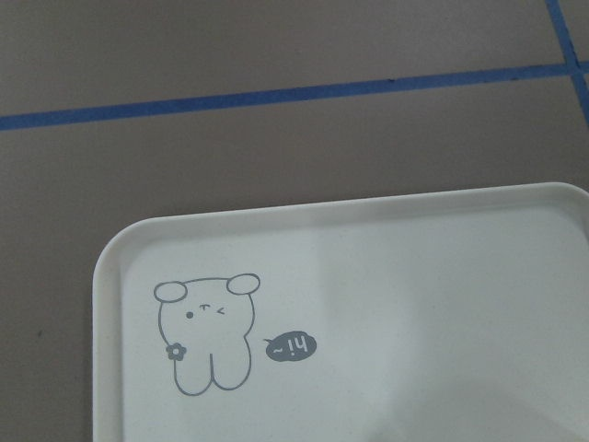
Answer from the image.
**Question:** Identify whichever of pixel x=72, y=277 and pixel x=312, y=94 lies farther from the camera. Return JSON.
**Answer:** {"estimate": "pixel x=312, y=94"}

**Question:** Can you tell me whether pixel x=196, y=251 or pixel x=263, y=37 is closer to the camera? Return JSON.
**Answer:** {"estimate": "pixel x=196, y=251"}

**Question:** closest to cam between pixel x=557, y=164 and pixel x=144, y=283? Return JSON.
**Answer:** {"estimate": "pixel x=144, y=283"}

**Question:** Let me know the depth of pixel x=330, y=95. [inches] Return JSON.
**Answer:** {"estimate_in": 11}

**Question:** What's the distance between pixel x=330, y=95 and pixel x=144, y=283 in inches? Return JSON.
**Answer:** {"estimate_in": 7}

